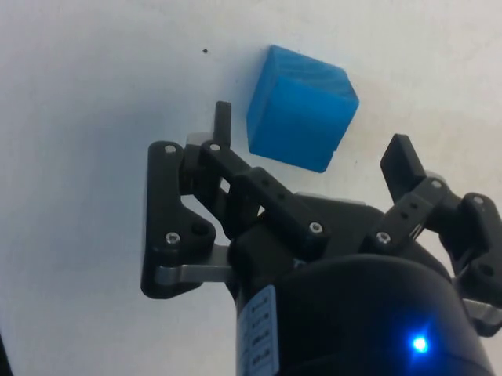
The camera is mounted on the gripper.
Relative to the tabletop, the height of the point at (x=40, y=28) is 0.0 inches.
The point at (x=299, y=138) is 2.2 inches above the tabletop.
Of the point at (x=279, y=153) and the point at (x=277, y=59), the point at (x=277, y=59) is lower.
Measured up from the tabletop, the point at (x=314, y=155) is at 2.2 inches.
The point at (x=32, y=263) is 0.0 inches above the tabletop.
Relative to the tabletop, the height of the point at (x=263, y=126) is 2.2 inches.
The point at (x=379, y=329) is 8.8 inches above the tabletop.
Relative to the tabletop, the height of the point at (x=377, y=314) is 8.6 inches.
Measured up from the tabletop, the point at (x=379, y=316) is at 8.6 inches.
